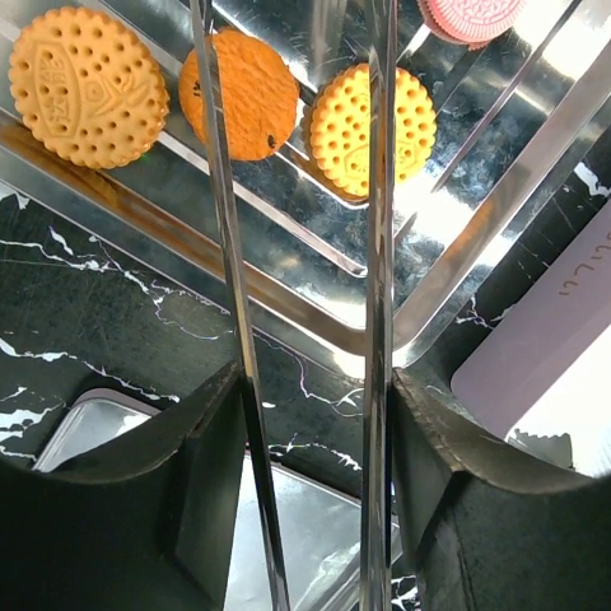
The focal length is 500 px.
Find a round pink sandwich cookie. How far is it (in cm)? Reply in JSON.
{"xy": [467, 22], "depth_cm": 18.3}
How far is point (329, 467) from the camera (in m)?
0.26
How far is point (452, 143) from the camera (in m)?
0.21
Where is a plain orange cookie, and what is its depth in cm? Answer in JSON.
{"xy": [257, 85], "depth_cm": 17.5}
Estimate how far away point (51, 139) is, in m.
0.16
